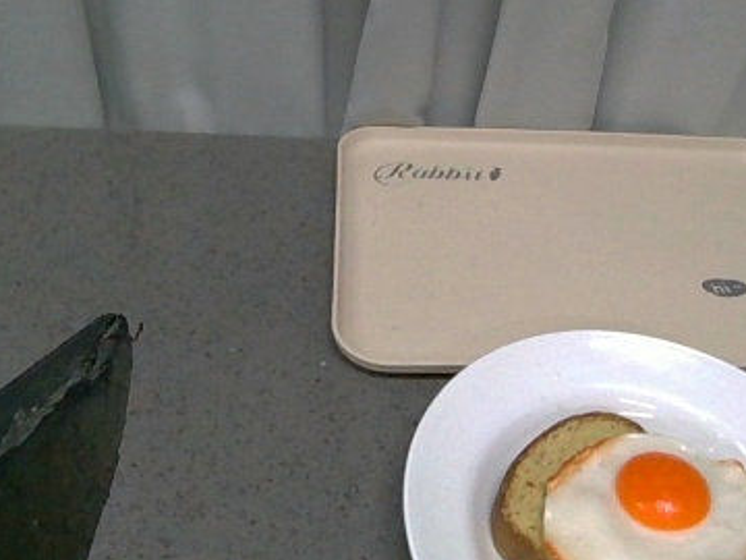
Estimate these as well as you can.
(1) In the wrist cam view, is the plate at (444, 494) up or down from where the gripper points, and by how much? No need to be exact. Tell me briefly.
Solution: Looks like 9 inches down.
(2) In the wrist cam view, is the egg-topped bread slice up or down from where the gripper points, and by how much? No need to be exact. Tell me briefly.
Solution: Looks like 9 inches down.
(3) Is the egg-topped bread slice leftward or rightward of the gripper? Tell me briefly.
Solution: Easy: right.
(4) If the end effector travels 3 inches straight along where it's pointed, does it stop short of the egg-topped bread slice?
Solution: Yep
